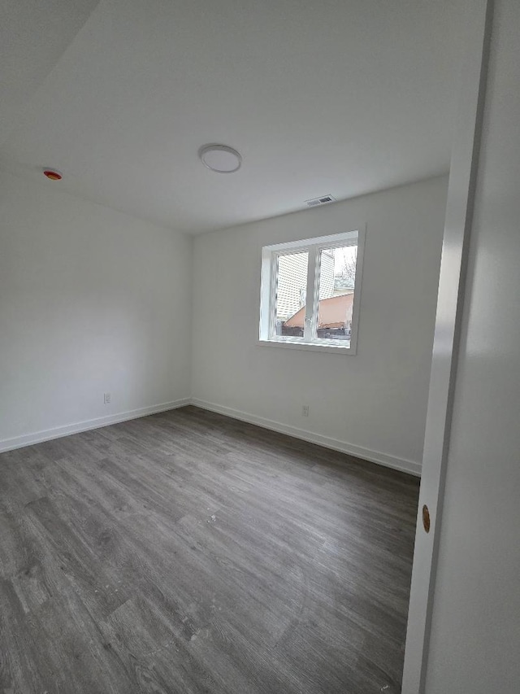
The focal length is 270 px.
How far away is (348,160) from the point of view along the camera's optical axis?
6.42ft

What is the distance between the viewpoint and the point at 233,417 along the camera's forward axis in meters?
3.62

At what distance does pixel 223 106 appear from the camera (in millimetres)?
1515

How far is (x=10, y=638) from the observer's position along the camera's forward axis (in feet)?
3.48

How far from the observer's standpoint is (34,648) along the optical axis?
40.6 inches

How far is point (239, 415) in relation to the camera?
11.7 feet

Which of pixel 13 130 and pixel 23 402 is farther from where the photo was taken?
pixel 23 402

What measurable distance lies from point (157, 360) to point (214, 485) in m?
2.10

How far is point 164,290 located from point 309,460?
2816mm

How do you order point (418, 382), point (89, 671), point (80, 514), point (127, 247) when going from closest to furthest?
point (89, 671), point (80, 514), point (418, 382), point (127, 247)

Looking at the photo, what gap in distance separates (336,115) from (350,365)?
194cm

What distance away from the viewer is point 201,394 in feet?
13.2

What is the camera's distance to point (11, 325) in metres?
2.50

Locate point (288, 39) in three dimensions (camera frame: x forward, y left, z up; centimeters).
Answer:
(115, -12, 133)

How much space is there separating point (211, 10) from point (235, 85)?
32 cm

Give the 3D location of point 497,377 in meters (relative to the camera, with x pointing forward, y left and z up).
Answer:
(0.38, -0.34, -0.04)

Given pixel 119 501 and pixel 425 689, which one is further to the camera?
pixel 119 501

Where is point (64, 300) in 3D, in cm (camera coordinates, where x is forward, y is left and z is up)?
(280, 205, 49)

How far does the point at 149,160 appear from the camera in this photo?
2057 millimetres

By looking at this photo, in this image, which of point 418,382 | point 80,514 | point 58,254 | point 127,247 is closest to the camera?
point 80,514

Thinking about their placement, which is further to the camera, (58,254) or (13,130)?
(58,254)

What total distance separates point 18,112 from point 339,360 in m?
2.97

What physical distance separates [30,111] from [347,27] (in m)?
1.83
